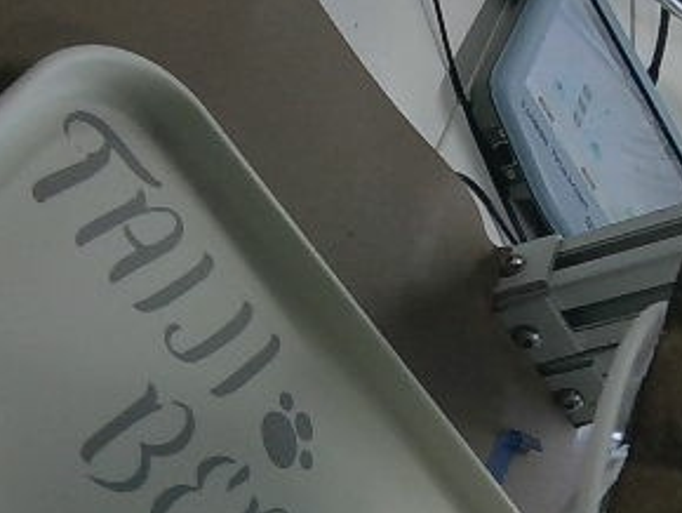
Relative to the camera, is pixel (x=652, y=43) nearer than pixel (x=116, y=111)?
Answer: no
does the camera sit more than 800 millimeters from pixel (x=485, y=361)
Answer: no
So how far away from us is pixel (x=231, y=358) in this picture? No need to be exact. Tell me briefly.
Answer: The depth is 277 millimeters.
From where this photo was taken, how far away is pixel (x=107, y=316)? No need to be exact. Tell me briefly.
Answer: Pixel (x=107, y=316) sits about 251 millimeters away.
Work out how far pixel (x=330, y=278) is from the camera's viewpoint. No need to be exact. Tell me briefly.
Answer: The camera is 300 millimeters from pixel (x=330, y=278).
